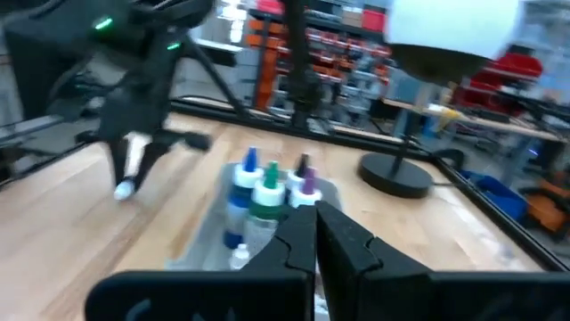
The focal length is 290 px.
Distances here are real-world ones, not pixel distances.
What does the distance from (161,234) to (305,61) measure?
1.558 ft

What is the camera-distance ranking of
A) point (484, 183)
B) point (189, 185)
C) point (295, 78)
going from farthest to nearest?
point (484, 183) > point (295, 78) > point (189, 185)

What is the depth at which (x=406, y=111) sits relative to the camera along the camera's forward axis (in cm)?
240.1

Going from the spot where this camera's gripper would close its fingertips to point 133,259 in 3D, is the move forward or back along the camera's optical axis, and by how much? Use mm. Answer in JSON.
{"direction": "forward", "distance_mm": 177}

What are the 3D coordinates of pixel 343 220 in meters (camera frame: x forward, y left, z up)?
(0.086, -0.017, -0.018)

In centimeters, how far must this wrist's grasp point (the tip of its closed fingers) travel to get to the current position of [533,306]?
7.6

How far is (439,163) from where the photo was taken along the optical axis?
28.37 inches

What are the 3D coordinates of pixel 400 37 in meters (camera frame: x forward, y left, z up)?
(0.473, -0.187, 0.205)

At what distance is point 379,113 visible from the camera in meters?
2.468

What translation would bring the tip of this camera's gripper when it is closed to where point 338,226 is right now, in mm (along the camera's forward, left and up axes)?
(-27, -4, 0)

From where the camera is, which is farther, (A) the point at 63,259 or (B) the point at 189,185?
(B) the point at 189,185

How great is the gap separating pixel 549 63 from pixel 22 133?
585.3 centimetres

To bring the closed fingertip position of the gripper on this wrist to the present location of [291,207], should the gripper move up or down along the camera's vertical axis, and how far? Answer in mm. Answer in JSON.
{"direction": "down", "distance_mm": 26}

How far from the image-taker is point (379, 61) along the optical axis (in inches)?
83.46

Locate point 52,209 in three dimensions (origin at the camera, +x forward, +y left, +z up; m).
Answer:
(0.328, 0.270, -0.056)

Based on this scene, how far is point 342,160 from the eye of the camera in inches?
25.71

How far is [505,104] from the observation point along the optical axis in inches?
144.11

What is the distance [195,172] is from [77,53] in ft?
0.767

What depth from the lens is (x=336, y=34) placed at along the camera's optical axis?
6.968ft

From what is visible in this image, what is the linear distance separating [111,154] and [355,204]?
36.0 centimetres

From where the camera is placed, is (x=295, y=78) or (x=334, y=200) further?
(x=295, y=78)

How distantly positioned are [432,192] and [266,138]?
14.82 inches

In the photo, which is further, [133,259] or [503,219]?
[503,219]

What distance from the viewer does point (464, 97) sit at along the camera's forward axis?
3803 millimetres

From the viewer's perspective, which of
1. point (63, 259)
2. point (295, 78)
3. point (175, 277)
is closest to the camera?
point (175, 277)

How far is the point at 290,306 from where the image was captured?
0.036 meters

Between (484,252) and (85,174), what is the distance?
0.589 metres
